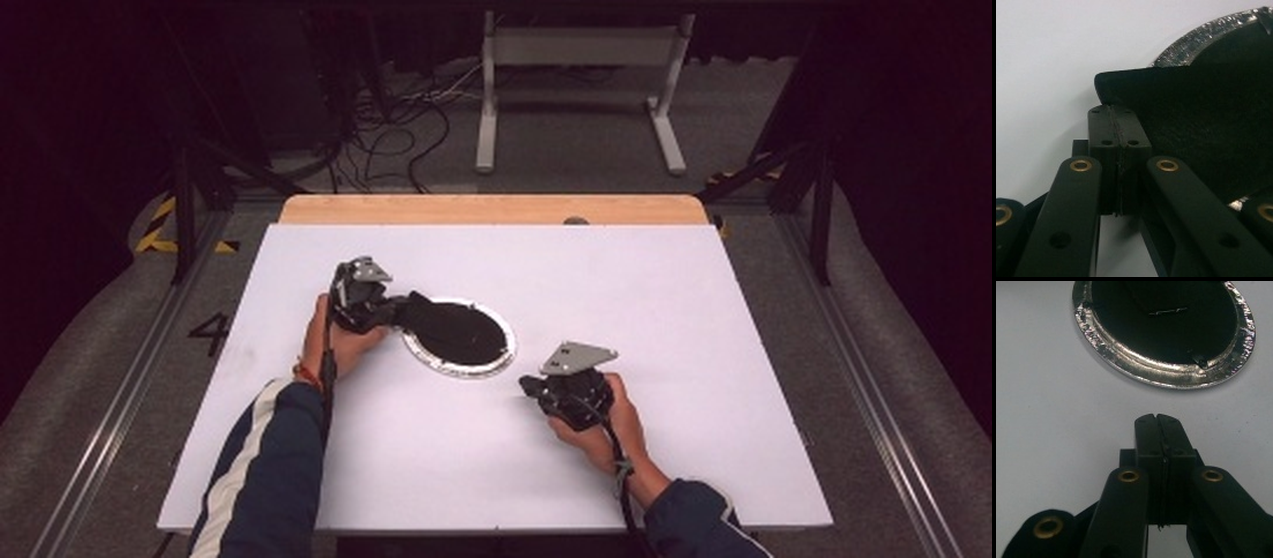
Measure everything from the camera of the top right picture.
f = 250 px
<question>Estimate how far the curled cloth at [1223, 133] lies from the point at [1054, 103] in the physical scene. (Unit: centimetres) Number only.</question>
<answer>8.2</answer>
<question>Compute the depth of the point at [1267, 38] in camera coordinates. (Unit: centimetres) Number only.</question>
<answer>14.4</answer>
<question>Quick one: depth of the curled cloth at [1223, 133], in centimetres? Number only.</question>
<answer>11.7</answer>
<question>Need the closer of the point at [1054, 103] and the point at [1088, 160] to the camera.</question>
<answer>point at [1088, 160]</answer>
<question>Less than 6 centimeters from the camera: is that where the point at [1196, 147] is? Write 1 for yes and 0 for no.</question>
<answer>0</answer>
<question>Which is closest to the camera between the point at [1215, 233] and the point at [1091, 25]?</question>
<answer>point at [1215, 233]</answer>
